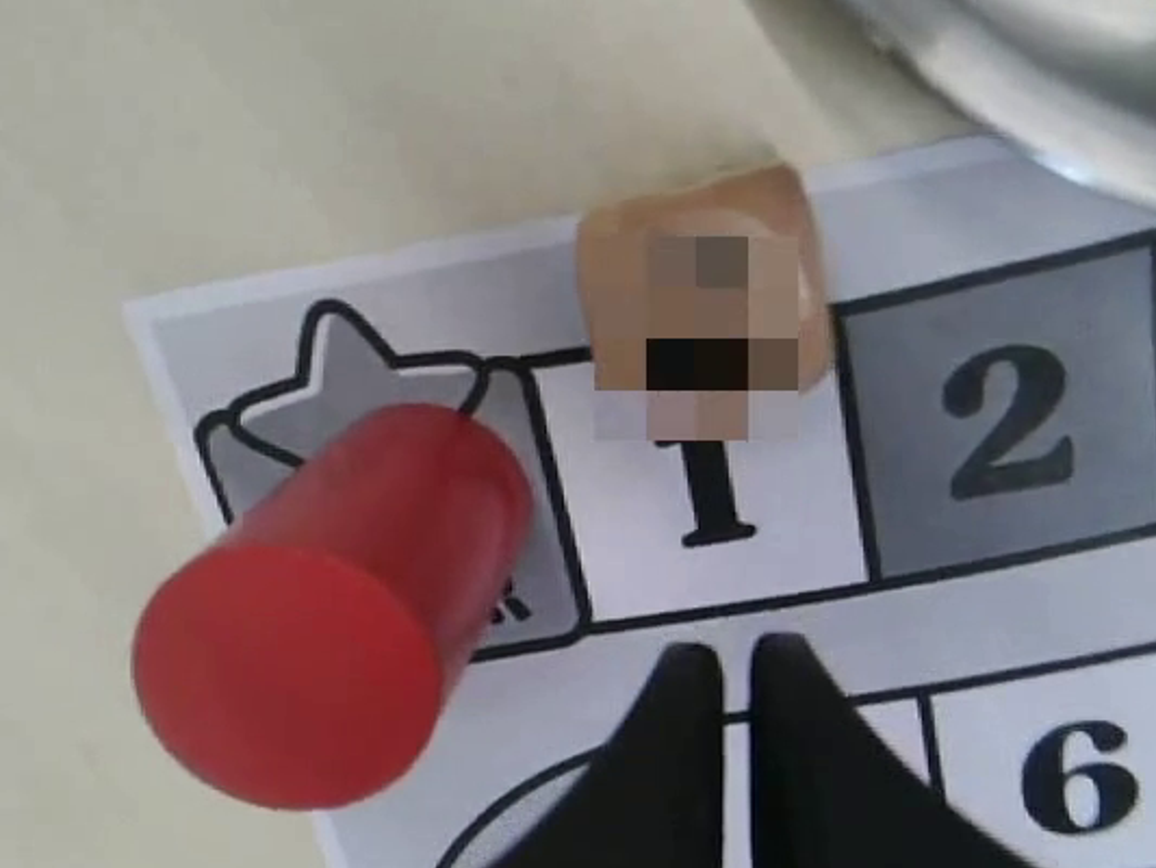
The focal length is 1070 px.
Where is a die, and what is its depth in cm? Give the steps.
Location: (699, 307)
Edge pixels: (685, 192), (729, 440)
Span in pixels = √((729 − 685)² + (440 − 192)²) = 252 px
Physical span ≈ 3.0 cm
Distance = focal length × physical span ÷ span in pixels = 1070 × 3.0 ÷ 252 = 12.7 cm
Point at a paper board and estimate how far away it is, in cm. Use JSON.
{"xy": [1020, 610], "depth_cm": 17.3}
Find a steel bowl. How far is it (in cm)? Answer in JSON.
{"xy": [1128, 122], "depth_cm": 10.7}
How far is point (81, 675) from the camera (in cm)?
18.2
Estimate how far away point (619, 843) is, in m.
0.075
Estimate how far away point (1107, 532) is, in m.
0.168
